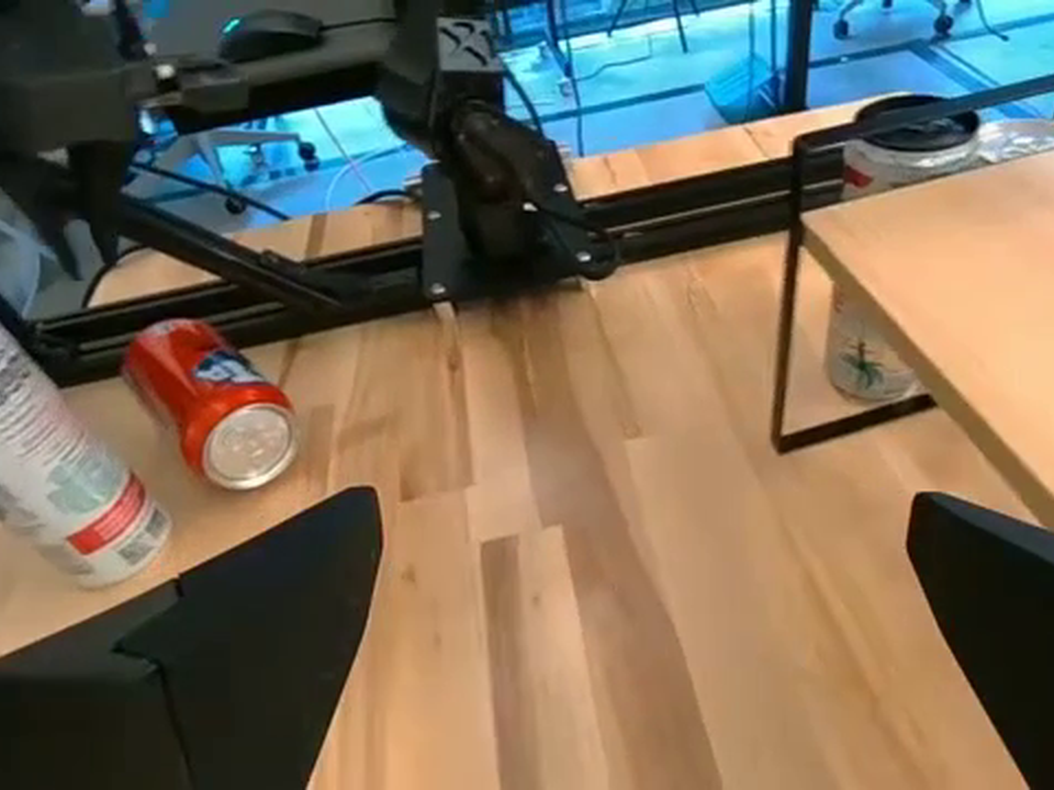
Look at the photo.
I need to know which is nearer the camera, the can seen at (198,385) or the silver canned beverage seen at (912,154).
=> The silver canned beverage
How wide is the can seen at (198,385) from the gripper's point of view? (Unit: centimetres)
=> Approx. 5.5 centimetres
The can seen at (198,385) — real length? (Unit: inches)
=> Approx. 4.8 inches
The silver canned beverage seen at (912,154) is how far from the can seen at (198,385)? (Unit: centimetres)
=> Approx. 38.5 centimetres
